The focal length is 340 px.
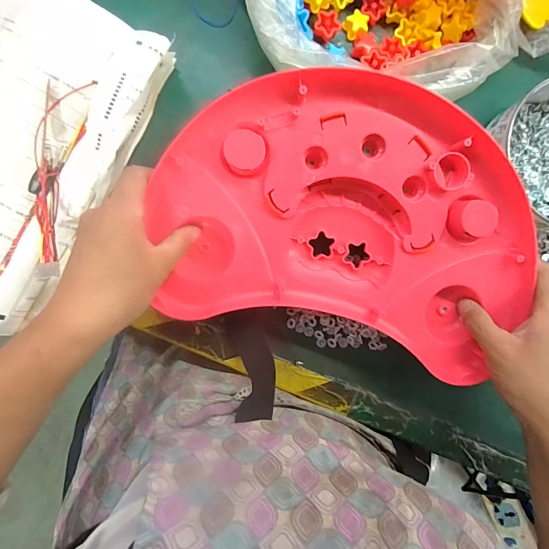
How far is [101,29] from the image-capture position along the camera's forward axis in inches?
11.52

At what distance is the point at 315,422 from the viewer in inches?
11.88

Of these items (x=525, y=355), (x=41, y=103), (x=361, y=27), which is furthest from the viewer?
(x=361, y=27)

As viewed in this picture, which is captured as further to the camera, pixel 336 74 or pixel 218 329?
pixel 218 329

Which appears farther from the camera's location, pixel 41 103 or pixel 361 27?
pixel 361 27

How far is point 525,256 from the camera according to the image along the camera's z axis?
29.4cm

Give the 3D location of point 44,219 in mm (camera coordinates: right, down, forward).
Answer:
(-183, -44, 269)

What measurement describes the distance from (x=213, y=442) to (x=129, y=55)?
31.7 centimetres

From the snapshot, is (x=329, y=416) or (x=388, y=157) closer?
(x=388, y=157)

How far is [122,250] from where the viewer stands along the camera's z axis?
0.225 m

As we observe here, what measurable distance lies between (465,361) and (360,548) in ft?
0.683

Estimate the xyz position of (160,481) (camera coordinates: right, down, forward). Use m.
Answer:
(-0.064, 0.117, 0.195)

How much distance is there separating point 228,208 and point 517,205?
0.815 ft

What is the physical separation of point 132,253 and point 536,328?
0.319 m

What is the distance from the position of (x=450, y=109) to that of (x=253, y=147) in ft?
0.549

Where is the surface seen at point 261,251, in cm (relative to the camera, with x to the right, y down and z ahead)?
(-1.1, -2.0, 29.1)

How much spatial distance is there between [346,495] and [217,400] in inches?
5.46

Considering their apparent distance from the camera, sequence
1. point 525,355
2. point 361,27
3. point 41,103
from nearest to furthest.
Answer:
1. point 525,355
2. point 41,103
3. point 361,27

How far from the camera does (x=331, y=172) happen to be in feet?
0.927

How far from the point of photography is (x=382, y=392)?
0.344m

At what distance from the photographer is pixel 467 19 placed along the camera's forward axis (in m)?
0.319

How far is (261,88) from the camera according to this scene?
0.259 metres

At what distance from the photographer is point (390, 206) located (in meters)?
0.311
